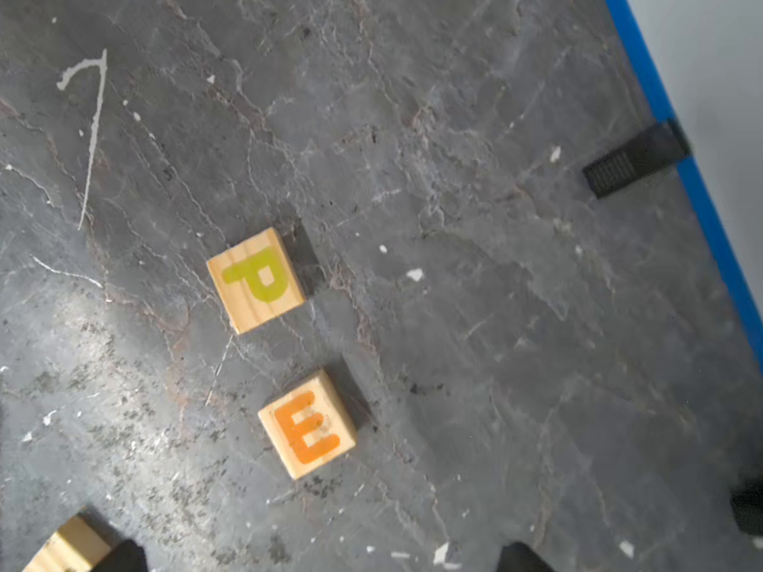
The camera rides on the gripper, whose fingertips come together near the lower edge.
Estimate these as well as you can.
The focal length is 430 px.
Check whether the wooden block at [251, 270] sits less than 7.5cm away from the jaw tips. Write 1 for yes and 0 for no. 0
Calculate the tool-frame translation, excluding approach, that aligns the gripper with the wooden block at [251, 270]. left: 3.1cm / up: 3.0cm
